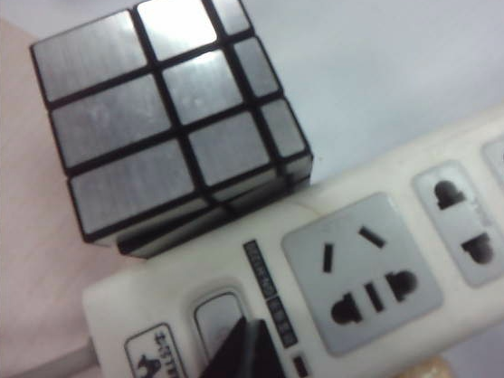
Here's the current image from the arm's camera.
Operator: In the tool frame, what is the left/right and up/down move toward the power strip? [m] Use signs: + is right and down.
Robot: (+0.037, -0.001)
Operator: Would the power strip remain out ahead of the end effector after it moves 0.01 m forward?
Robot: Yes
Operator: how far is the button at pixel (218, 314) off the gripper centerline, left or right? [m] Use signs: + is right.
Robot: -0.010
